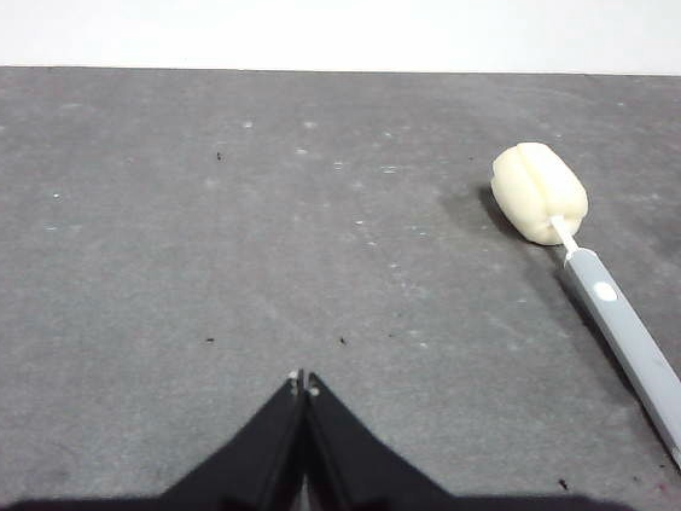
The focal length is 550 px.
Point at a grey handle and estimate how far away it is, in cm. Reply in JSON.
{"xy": [645, 364], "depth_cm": 27.9}
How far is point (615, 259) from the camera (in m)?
0.387
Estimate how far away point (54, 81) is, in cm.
63.6
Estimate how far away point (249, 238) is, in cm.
38.4
